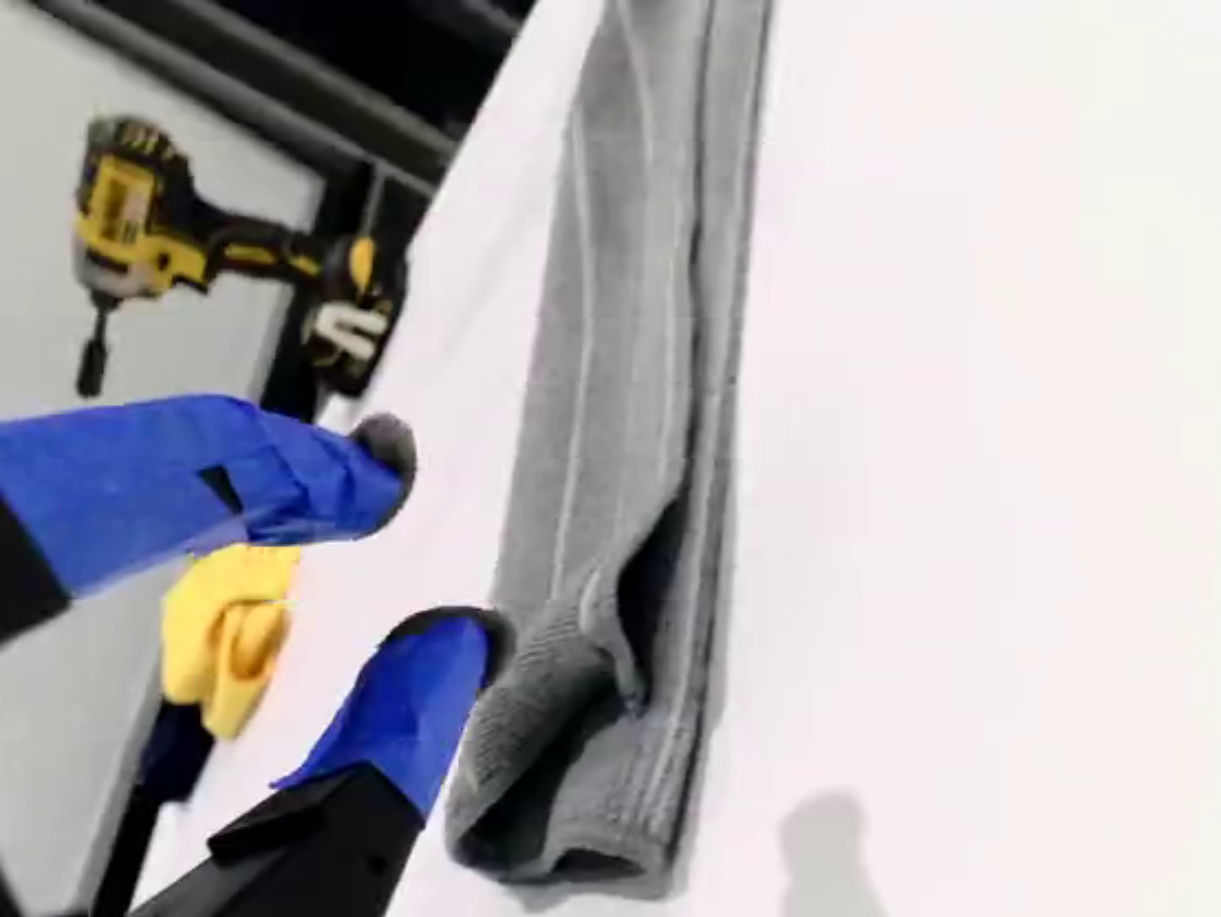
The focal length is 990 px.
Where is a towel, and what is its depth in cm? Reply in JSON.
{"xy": [644, 419], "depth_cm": 25.1}
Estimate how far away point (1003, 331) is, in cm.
17.2
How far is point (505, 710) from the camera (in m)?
0.23
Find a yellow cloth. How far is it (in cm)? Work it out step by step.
Location: (228, 638)
Edges: (162, 629), (280, 646)
Span in pixels = √((280 − 162)² + (646 − 629)²) = 119 px
Actual span ≈ 7.2 cm
Depth = focal length × actual span ÷ span in pixels = 990 × 7.2 ÷ 119 = 59.9 cm
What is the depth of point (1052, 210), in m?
0.17
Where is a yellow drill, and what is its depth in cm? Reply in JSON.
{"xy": [153, 208], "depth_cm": 45.7}
